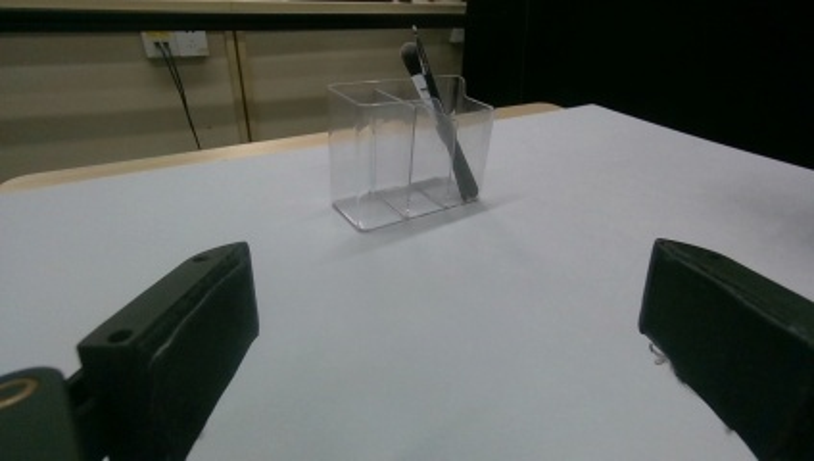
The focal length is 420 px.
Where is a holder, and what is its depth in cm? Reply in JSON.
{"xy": [407, 148], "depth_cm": 31.0}
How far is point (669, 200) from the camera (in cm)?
41.0
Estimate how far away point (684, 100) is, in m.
1.017
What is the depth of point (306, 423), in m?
0.189
